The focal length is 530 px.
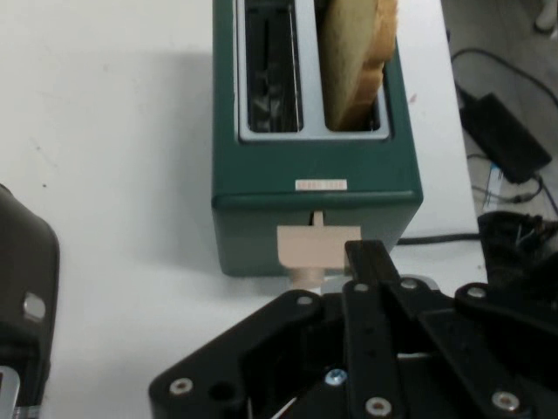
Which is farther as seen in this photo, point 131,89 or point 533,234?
point 533,234

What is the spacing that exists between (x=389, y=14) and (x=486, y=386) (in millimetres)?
250

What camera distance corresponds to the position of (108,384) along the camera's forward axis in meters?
0.409

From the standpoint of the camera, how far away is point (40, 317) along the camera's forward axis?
39.4 centimetres

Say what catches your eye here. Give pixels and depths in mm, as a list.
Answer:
- green toaster (314, 205): 307 mm

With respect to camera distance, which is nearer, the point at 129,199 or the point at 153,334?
the point at 153,334

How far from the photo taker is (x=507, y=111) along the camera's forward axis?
116.6 centimetres

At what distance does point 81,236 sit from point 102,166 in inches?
2.72

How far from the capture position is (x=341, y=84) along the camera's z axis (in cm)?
36.1

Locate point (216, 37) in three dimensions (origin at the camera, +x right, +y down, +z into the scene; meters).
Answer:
(-0.042, -0.115, 0.355)

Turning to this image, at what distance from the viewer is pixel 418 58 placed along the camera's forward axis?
0.548m

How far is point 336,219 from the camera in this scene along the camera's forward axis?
1.061 feet

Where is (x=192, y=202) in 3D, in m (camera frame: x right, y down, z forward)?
(-0.078, -0.005, 0.471)

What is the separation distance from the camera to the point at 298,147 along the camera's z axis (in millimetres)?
315

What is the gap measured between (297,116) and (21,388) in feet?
0.905

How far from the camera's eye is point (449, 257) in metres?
0.462

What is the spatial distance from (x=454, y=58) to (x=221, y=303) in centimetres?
105.5

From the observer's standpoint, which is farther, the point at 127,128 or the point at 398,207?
the point at 127,128
